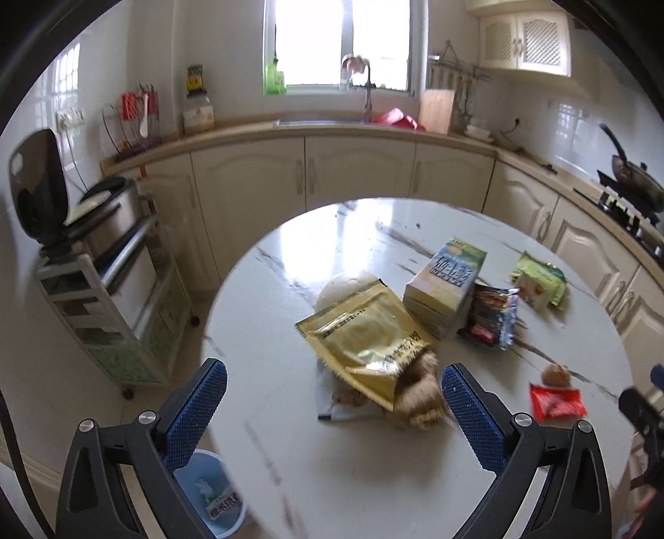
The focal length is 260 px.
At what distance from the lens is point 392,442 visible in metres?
0.163

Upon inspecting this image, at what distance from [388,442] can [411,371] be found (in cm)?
5.5

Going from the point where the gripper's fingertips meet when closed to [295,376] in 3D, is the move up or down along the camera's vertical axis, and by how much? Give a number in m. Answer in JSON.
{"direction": "down", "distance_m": 0.033}

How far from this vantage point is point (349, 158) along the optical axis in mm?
848

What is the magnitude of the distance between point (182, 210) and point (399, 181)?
0.821 metres

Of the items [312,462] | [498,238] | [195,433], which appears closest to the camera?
[195,433]

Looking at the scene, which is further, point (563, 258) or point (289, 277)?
point (563, 258)

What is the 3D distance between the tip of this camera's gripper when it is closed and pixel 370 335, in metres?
0.078

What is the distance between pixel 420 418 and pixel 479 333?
0.109 meters

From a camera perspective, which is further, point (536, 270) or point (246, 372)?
point (536, 270)

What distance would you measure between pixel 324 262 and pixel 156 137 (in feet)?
3.618

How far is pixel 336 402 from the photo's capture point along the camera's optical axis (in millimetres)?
186

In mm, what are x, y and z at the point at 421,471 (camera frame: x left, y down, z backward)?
(-58, 125, -145)

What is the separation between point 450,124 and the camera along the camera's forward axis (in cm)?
92.4

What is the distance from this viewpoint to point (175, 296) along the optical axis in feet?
2.859

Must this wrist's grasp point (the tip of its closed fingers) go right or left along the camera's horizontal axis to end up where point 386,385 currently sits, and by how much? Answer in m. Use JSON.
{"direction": "right", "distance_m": 0.035}

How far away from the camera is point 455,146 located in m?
0.870

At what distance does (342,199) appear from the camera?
94.7 centimetres

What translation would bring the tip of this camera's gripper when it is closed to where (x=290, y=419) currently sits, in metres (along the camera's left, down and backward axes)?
(0.033, 0.058, -0.043)

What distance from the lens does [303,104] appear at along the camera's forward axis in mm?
1086

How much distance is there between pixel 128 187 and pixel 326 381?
0.729 m

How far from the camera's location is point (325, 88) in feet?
3.589

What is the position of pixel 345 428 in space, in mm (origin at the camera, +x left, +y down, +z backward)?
(-6, 99, -171)

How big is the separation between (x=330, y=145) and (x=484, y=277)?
0.724 metres

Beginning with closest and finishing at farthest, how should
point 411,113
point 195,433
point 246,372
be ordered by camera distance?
point 195,433 < point 246,372 < point 411,113

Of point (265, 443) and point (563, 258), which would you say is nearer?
point (265, 443)

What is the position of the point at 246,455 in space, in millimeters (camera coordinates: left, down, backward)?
(62, 114, -149)
